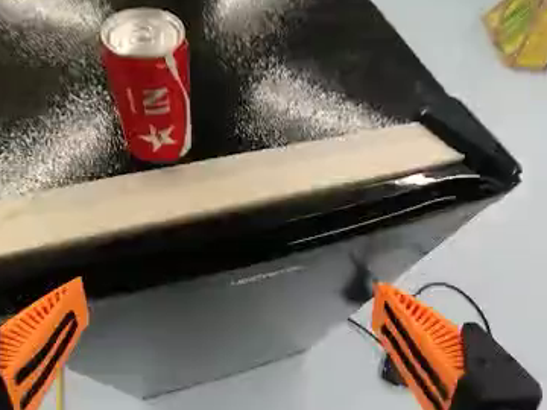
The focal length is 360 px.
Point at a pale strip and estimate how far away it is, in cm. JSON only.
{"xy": [98, 211], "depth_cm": 28.4}
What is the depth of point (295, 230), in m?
0.305
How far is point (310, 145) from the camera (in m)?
0.331
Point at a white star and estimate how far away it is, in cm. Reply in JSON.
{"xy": [158, 137], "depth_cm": 29.3}
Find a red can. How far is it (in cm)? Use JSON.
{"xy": [145, 38], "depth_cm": 24.0}
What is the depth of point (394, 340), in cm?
16.1
